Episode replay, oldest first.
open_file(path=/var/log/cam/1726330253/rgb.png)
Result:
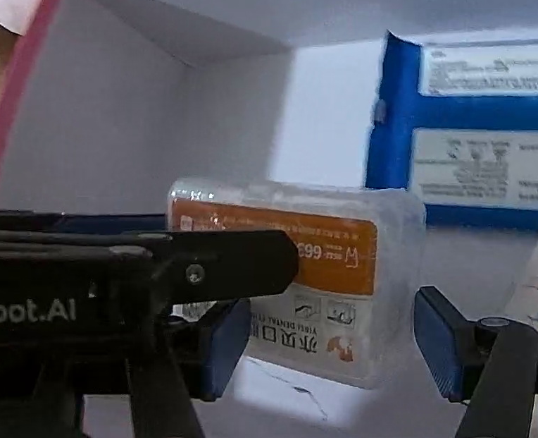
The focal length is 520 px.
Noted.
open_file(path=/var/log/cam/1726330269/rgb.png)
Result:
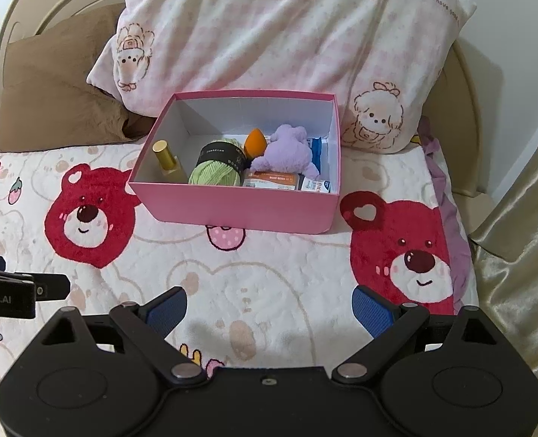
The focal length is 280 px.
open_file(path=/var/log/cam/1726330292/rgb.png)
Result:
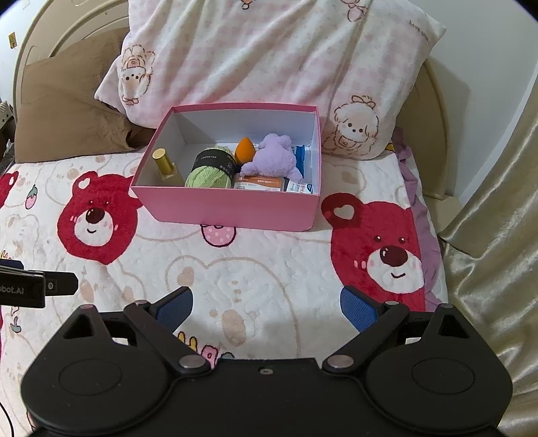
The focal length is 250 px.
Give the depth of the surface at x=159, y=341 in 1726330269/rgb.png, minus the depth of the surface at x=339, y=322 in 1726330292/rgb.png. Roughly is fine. -279 millimeters
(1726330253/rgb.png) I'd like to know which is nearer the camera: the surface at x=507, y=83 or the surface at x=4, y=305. the surface at x=4, y=305
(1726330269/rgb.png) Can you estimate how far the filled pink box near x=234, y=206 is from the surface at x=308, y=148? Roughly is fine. ~165 millimeters
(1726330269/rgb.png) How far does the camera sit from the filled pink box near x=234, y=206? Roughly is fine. ~386 millimeters
